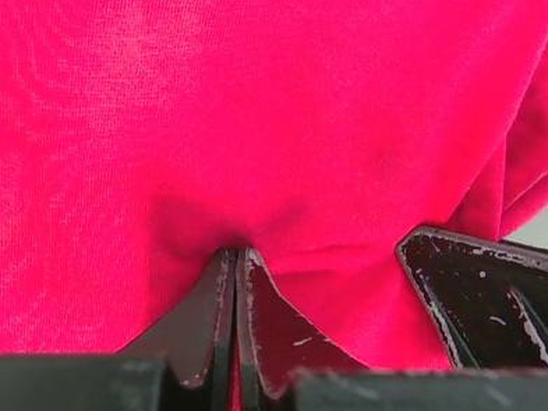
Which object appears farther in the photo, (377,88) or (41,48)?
(377,88)

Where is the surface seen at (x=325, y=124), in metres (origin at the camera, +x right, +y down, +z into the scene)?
(0.013, -0.020, 0.138)

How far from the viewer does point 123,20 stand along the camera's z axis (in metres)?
0.113

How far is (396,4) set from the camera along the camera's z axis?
5.31 inches

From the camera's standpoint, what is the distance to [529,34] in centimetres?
14.5

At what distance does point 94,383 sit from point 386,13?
12.4cm

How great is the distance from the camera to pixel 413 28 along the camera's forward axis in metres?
0.139

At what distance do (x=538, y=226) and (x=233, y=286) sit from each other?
139 mm

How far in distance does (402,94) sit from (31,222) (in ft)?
0.319

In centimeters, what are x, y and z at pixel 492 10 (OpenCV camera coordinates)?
(5.6, -5.0, 14.3)

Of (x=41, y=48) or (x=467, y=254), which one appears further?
(x=467, y=254)

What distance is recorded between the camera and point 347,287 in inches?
6.37

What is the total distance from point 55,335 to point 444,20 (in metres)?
0.125

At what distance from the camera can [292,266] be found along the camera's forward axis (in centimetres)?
15.3

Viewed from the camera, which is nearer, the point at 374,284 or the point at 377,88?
the point at 377,88

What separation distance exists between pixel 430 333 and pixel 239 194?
8.1 cm

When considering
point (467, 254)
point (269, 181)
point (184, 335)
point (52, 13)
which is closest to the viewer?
point (184, 335)

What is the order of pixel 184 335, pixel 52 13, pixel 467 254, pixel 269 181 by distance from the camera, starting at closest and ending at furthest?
pixel 184 335, pixel 52 13, pixel 269 181, pixel 467 254

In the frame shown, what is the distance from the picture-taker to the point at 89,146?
118 mm

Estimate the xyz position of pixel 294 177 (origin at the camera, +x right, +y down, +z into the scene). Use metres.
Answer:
(0.005, -0.007, 0.139)

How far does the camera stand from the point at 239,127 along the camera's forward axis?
129 millimetres

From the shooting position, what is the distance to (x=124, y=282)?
13.0 centimetres

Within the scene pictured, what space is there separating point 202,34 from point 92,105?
0.029m
